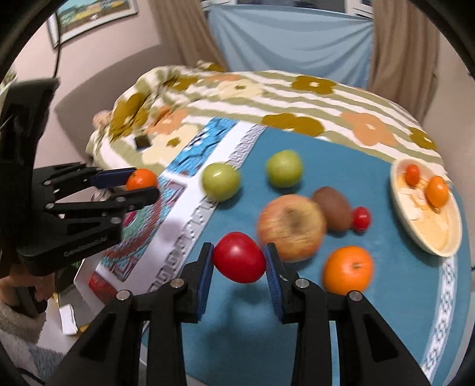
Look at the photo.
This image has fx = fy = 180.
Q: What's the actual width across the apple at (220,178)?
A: Best guess: 2.0 inches.
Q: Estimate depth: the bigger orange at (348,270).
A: 5.6 inches or so.
